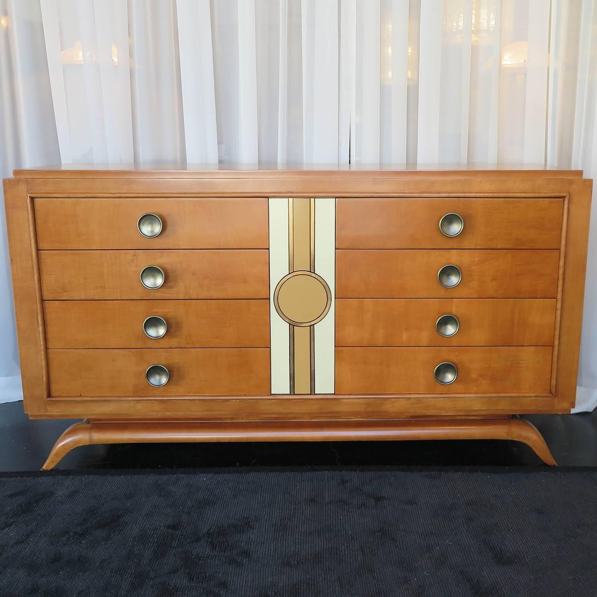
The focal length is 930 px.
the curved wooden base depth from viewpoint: 9.3 feet.
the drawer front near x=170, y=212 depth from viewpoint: 8.8 feet.
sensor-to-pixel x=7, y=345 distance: 11.3 feet.
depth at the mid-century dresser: 9.0 feet.
